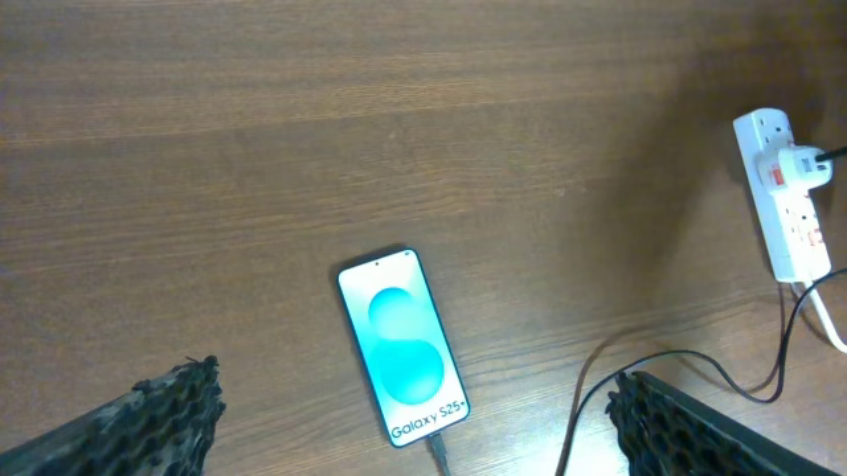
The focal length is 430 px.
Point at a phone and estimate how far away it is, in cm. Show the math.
Position in the image: (395, 321)
Endpoints: (375, 259), (433, 432)
Apparent size = √((433 − 375)² + (432 − 259)²) = 182 px
True size ≈ 15.7 cm
Distance = focal length × true size / apparent size = 430 × 15.7 / 182 = 37.1 cm
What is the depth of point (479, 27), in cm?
45.6
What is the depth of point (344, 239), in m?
0.38
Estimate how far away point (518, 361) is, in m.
0.41
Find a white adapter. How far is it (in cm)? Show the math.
Position in the image: (784, 169)
Endpoints: (772, 108), (818, 278)
Apparent size = √((818 − 772)² + (278 − 108)²) = 176 px
True size ≈ 20.7 cm
Distance = focal length × true size / apparent size = 430 × 20.7 / 176 = 50.6 cm
